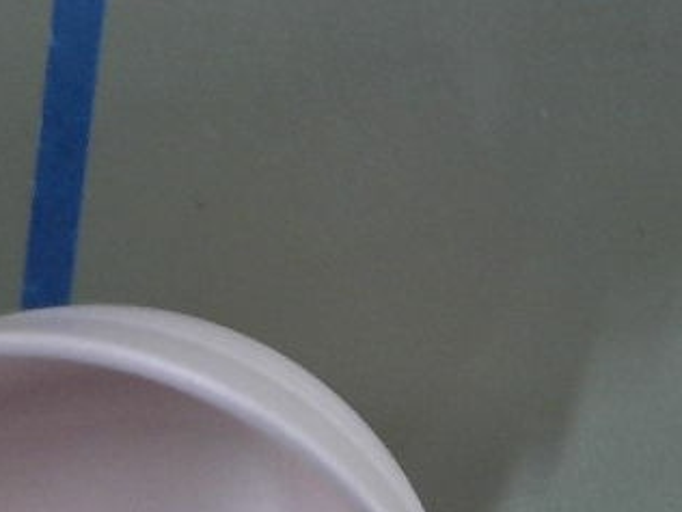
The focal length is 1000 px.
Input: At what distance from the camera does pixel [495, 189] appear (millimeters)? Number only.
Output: 183
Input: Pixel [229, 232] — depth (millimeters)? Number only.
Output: 193
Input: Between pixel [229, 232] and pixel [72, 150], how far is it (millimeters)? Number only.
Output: 34
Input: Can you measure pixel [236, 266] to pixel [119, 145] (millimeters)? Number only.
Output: 32
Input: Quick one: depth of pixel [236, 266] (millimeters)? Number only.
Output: 195
